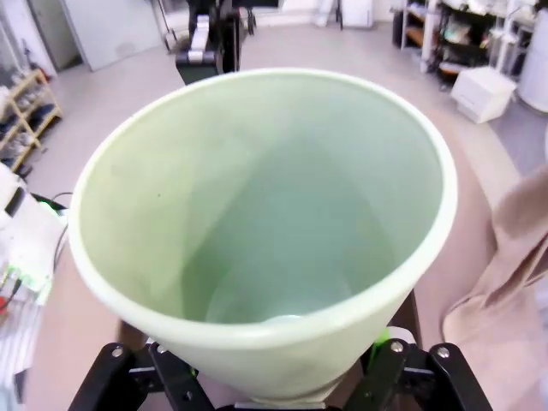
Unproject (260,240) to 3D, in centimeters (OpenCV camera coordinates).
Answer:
(-0.8, 1.3, 14.4)

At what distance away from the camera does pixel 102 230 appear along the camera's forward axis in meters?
0.077

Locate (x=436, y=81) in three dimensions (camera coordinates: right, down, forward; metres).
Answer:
(1.286, -1.063, 2.146)

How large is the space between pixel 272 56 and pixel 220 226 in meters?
2.877

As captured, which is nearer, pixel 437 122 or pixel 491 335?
pixel 491 335

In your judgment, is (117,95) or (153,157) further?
(117,95)

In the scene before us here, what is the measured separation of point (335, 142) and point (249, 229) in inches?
2.22

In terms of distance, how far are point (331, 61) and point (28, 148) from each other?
9.319ft

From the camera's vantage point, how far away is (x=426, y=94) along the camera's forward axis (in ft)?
6.664

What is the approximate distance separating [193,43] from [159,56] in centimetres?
356.4

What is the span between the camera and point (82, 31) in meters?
2.791

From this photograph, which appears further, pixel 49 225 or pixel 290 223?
pixel 49 225

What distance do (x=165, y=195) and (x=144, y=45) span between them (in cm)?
407.5

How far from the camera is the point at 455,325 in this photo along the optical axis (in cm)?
26.0

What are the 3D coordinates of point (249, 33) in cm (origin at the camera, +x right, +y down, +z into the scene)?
(-32.1, -201.7, 310.2)

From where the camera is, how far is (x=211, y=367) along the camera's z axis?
6.4 centimetres

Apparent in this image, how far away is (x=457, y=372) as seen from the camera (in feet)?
0.247

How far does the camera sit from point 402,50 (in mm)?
2548

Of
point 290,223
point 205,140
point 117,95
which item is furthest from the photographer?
point 117,95

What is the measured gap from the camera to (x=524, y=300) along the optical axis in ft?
0.842

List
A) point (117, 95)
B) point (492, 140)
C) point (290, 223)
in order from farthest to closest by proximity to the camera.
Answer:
point (117, 95), point (492, 140), point (290, 223)

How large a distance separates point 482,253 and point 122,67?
3.895 m

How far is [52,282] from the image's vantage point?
343mm
